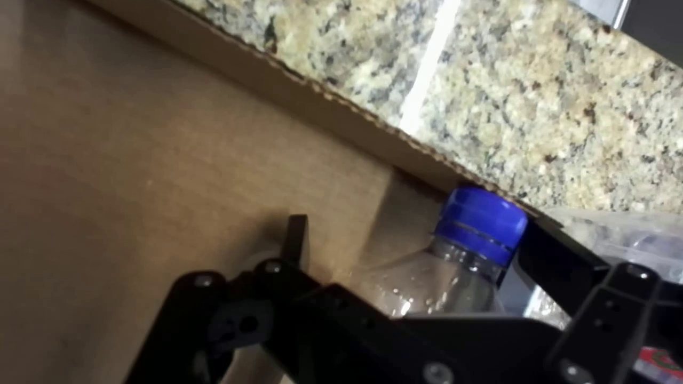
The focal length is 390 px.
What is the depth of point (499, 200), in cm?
14.3
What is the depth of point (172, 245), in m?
0.154
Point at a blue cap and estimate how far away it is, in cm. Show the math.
Pixel: (482, 222)
Opposite edges: (444, 205), (519, 239)
Apparent size = sqrt((519 - 444)**2 + (239 - 205)**2) = 82 px
Actual size ~ 2.9 cm
Distance = focal length * actual size / apparent size = 390 * 2.9 / 82 = 13.8 cm
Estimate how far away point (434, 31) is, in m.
0.177
